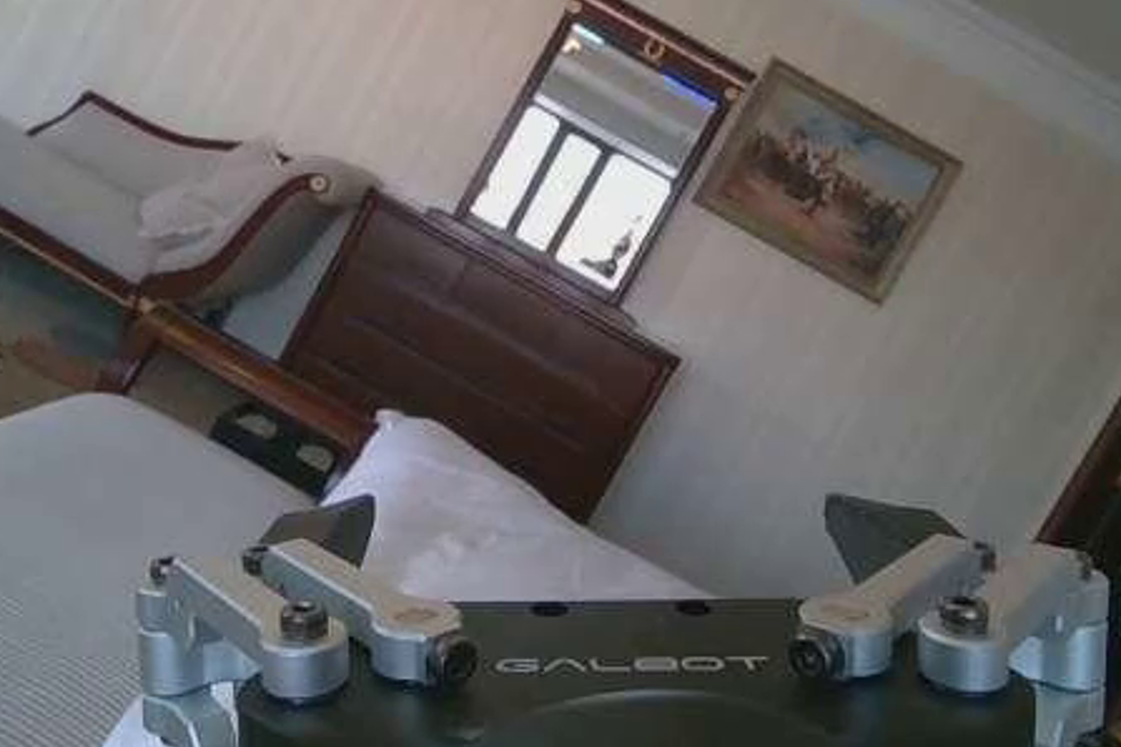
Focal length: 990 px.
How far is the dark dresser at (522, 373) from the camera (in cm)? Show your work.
True span ≈ 112.9 cm
Endpoints: (328, 271), (635, 433)
Span in pixels = √((635 - 328)² + (433 - 271)²) = 347 px
Distance from the camera = focal length × true span / span in pixels = 990 × 112.9 / 347 = 322.1 cm
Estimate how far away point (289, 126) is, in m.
3.675
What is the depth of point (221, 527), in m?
1.405
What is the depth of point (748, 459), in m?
3.711
